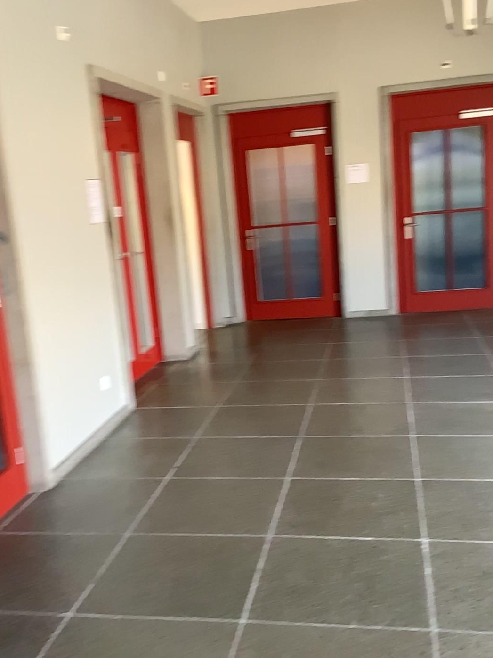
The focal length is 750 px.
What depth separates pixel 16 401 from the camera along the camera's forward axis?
4100 millimetres

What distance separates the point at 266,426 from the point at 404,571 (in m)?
2.02

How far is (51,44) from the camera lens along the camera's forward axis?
472 cm

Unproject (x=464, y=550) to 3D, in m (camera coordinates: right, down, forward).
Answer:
(0.92, 0.93, 3.19)

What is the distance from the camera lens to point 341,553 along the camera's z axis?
3.24m

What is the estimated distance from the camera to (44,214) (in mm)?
4570

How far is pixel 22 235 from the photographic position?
169 inches

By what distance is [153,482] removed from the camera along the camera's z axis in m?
4.16

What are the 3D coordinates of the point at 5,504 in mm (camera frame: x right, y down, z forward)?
(-1271, 922, 3951)

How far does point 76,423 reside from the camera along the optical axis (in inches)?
193

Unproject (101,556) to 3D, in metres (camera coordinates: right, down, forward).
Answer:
(-0.65, 1.02, 3.35)

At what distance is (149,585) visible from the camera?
3073 millimetres

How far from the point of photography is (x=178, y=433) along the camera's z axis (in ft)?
16.4

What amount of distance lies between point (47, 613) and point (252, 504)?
47.5 inches
